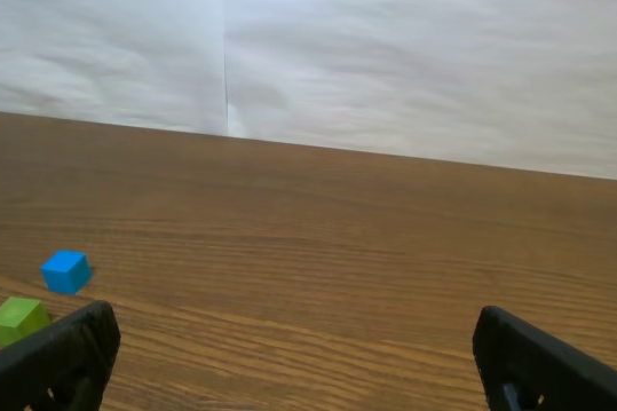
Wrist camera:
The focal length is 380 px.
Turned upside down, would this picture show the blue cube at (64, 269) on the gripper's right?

Yes

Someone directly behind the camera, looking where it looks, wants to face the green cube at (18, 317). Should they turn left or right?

Left

